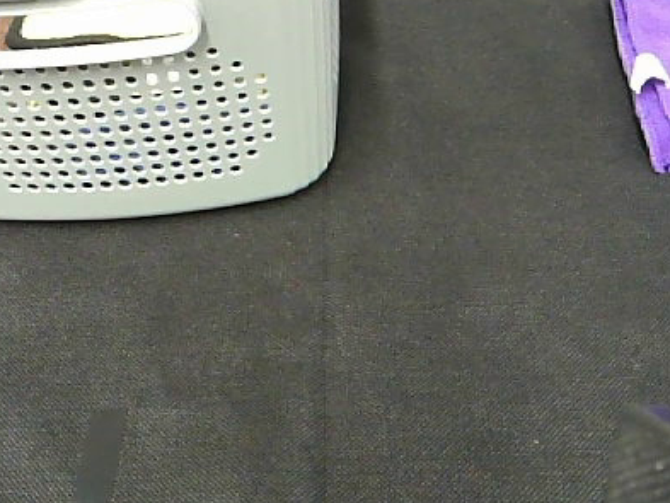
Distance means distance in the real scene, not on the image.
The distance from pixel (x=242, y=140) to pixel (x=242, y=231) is 57 mm.
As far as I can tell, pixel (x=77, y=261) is 462 mm from the camera.
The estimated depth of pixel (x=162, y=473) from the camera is 378 mm.
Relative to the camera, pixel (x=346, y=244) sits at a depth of 455 mm.
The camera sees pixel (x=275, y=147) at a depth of 442 mm.
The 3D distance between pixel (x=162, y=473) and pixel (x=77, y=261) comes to 142 mm.
